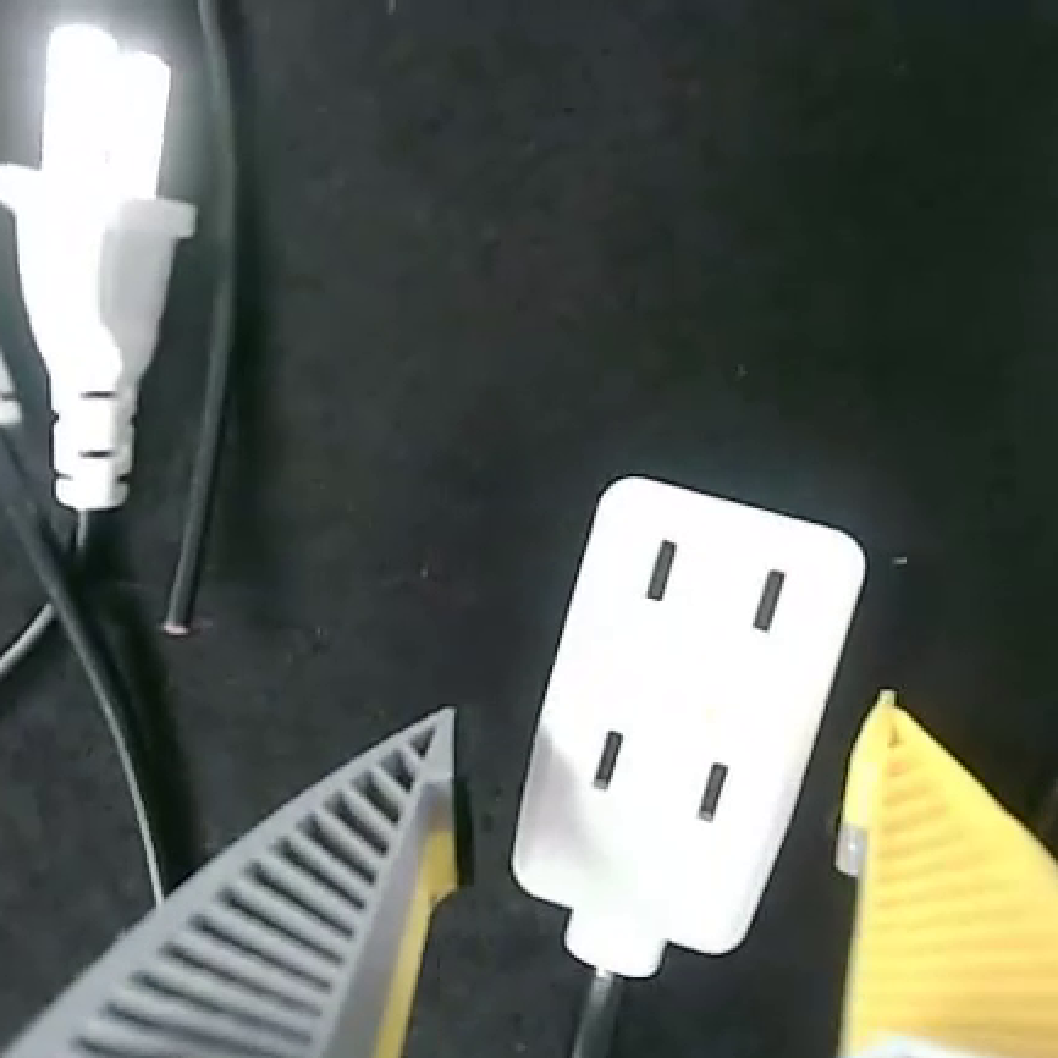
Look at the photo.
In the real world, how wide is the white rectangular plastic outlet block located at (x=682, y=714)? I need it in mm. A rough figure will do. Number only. 29
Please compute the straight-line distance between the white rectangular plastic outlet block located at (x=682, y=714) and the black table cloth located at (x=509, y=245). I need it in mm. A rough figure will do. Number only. 63
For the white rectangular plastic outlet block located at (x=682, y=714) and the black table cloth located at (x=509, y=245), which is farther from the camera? black table cloth
